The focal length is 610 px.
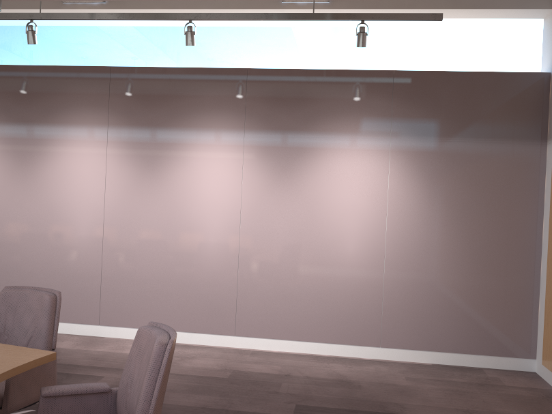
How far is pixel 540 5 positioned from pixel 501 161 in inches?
64.2

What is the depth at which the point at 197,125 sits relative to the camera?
662cm

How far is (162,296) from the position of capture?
6.66 m

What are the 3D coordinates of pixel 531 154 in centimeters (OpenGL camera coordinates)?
(259, 53, -622)

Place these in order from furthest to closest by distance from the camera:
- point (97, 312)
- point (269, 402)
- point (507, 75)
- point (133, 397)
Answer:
point (97, 312) → point (507, 75) → point (269, 402) → point (133, 397)

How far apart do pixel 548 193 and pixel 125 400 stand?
478 cm

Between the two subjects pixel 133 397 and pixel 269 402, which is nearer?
pixel 133 397

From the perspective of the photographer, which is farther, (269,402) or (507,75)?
(507,75)

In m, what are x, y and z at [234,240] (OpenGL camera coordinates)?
(-0.45, -0.36, -6.57)

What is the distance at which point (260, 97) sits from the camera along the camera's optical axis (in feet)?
21.5

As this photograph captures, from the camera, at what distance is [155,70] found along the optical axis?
668 cm

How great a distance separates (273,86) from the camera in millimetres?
6525

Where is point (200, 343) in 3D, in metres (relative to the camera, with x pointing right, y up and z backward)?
(-0.83, -1.50, -6.62)

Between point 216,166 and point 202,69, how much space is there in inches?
42.3

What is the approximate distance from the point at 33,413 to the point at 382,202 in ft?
12.8

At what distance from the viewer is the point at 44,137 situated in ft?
22.4

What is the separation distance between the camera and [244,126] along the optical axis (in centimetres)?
656

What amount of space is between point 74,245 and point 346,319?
314 cm

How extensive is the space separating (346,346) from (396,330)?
54 cm

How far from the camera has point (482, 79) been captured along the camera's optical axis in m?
6.27

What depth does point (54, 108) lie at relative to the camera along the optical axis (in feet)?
22.4

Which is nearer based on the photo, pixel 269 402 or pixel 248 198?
pixel 269 402

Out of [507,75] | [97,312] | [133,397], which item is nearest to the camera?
[133,397]
